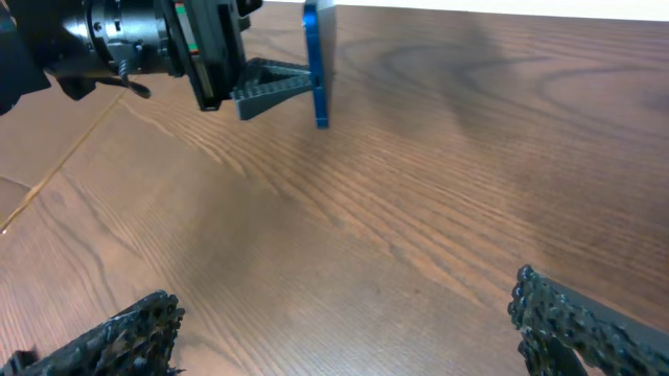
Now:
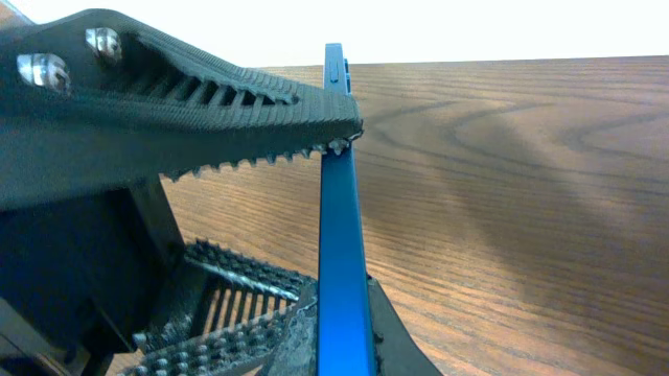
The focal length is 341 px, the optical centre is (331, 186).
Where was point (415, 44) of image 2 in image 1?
out of view
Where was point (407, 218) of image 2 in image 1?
[479, 157]
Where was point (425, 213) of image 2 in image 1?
[498, 155]
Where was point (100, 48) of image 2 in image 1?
out of view
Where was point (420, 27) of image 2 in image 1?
out of view
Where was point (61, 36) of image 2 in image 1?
moved
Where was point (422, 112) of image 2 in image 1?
[515, 64]
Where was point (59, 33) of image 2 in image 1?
moved
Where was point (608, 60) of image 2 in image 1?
out of view
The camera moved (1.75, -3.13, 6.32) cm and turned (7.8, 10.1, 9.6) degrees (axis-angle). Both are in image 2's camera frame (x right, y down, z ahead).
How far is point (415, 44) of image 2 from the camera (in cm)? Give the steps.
Same point in image 1: out of view, so can't triangulate
Depth: about 40.2 cm
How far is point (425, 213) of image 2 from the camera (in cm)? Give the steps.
Same point in image 1: (498, 155)
Lens distortion: small
With the camera's turn undone = (498, 155) rotated by (-7.8, -10.1, -9.6) degrees = (425, 181)
Shift in y = 181 - 213 = -32 px
Pixels from centre = 181 - 186 = -5 px
Depth = (focal length * move down - pixels from centre * move ahead) / shift = (341 * (-3.13) - (-5) * 6.32) / (-32) = (-1067.33 - (-31.6)) / (-32) = -1035.73 / (-32) = 32.4 cm
